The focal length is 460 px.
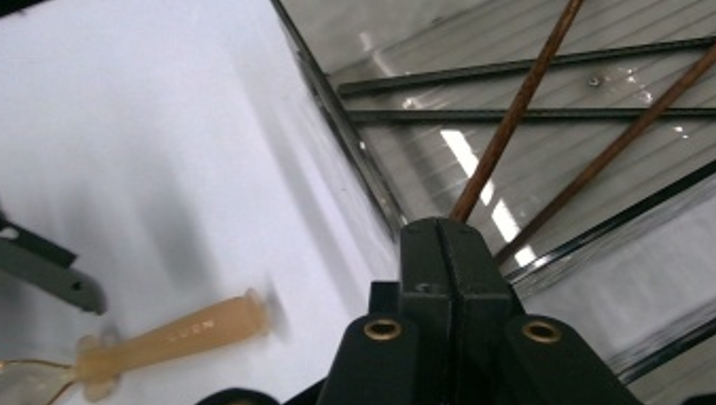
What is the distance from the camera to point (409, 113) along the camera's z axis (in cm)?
22.8

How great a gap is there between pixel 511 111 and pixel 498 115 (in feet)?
0.045

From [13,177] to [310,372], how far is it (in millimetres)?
195

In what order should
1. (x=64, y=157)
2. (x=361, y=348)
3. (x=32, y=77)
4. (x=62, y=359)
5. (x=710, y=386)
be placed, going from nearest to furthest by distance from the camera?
(x=361, y=348), (x=710, y=386), (x=62, y=359), (x=64, y=157), (x=32, y=77)

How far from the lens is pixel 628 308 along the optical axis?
0.179 meters

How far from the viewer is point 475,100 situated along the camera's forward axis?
23.0 cm

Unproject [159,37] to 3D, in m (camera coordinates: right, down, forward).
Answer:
(-0.116, -0.097, 0.283)

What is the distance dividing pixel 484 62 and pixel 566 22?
49 mm

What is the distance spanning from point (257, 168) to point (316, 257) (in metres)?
0.058

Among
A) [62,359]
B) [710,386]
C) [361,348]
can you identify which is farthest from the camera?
[62,359]

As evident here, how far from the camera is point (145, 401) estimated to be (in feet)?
0.645

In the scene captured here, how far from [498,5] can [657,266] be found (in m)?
0.160

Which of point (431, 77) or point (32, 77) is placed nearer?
point (431, 77)

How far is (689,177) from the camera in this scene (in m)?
0.122

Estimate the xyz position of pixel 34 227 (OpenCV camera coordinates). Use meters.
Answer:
(-0.162, 0.013, 0.241)

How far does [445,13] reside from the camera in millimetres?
252

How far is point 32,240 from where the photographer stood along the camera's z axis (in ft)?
0.522

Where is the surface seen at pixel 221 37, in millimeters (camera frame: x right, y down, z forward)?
(-78, -95, 276)

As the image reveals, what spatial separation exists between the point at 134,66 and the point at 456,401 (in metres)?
0.271

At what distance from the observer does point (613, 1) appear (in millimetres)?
244

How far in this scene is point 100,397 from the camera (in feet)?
0.651

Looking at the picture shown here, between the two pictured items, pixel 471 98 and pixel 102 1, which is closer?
pixel 471 98
